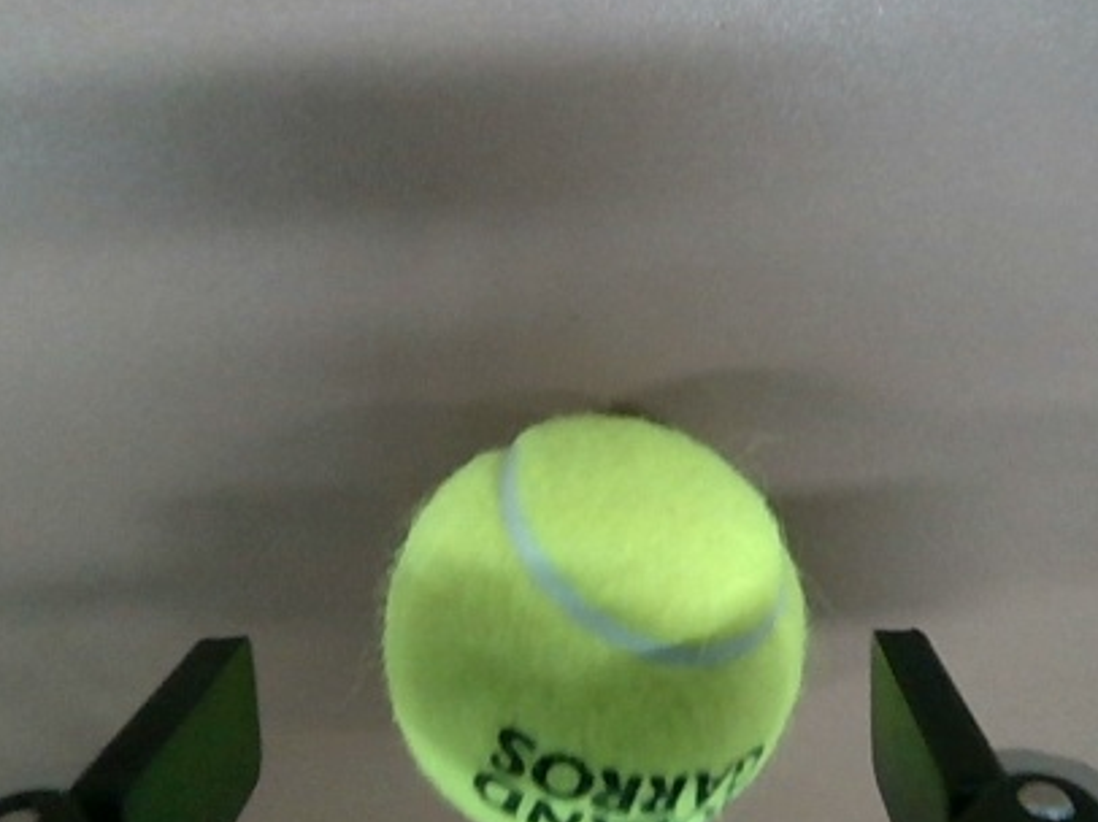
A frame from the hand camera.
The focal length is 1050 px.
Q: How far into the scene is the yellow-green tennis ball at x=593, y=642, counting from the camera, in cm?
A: 14.1 cm.
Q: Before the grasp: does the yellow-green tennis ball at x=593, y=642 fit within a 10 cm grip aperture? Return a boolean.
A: True
